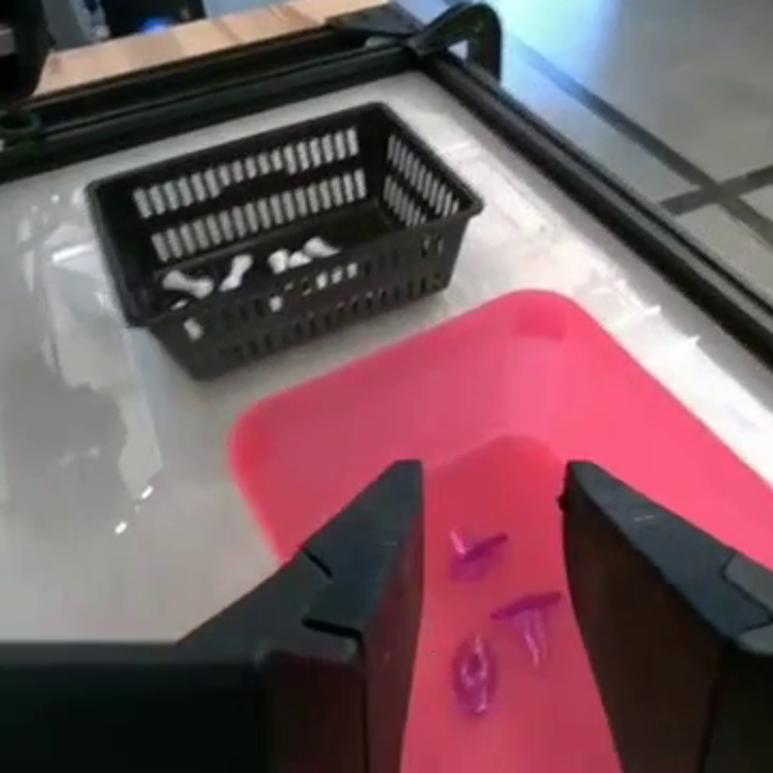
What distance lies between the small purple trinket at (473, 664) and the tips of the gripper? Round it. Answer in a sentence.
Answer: Measured at the fingertips, my distance to the small purple trinket at (473, 664) is 13 cm.
